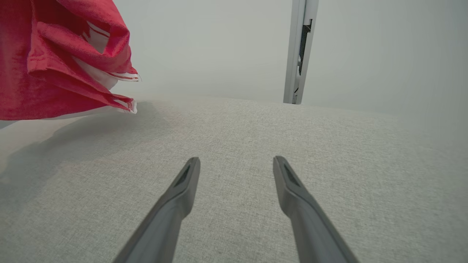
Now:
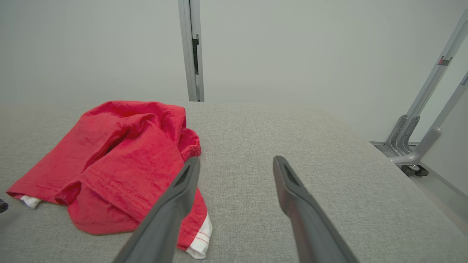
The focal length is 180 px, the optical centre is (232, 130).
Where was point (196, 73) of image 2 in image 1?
[302, 67]
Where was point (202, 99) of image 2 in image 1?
[302, 100]
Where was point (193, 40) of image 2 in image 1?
[305, 26]
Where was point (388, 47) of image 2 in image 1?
out of view
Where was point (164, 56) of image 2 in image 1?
[266, 46]
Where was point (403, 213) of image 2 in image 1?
out of view
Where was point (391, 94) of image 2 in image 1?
out of view
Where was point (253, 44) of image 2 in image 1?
[395, 28]
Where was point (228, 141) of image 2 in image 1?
[388, 190]
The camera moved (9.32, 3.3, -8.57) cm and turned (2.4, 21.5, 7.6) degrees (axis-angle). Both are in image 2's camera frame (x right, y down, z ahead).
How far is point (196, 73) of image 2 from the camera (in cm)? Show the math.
In image 1: (302, 67)
Lens distortion: small
With the camera's turn undone = (302, 67) rotated by (-2.4, -21.5, -7.6) degrees = (223, 75)
Shift in x = 223 - 196 = 27 px
Pixels from centre = 223 - 232 = -9 px
Depth = (focal length · move right - pixels from centre · move ahead) / shift = (180 · 9.32 - (-9) · (-8.57)) / 27 = (1677.6 - 77.13) / 27 = 1600.47 / 27 = 59.3 cm
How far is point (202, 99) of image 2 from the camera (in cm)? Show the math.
In image 1: (302, 100)
Lens distortion: small
With the camera's turn undone = (302, 100) rotated by (-2.4, -21.5, -7.6) degrees = (228, 105)
Shift in x = 228 - 202 = 26 px
Pixels from centre = 228 - 232 = -4 px
Depth = (focal length · move right - pixels from centre · move ahead) / shift = (180 · 9.32 - (-4) · (-8.57)) / 26 = (1677.6 - 34.28) / 26 = 1643.32 / 26 = 63.2 cm
